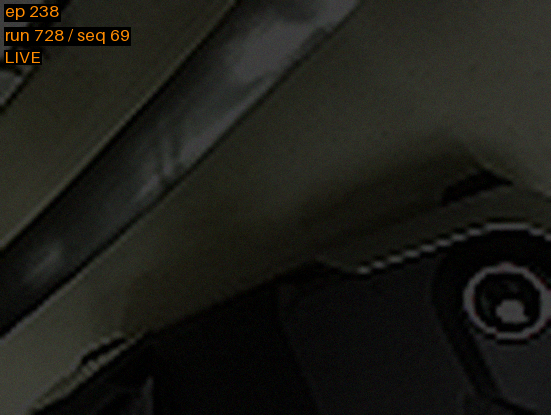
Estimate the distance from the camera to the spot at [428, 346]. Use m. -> 0.382 meters
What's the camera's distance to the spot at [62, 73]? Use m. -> 0.840 meters
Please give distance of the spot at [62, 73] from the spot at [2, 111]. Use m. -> 0.161 meters
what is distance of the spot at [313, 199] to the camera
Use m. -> 0.710 meters
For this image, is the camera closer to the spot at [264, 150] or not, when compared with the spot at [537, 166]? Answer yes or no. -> no
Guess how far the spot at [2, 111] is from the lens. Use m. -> 0.896 meters
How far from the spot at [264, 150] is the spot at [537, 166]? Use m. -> 0.353 meters
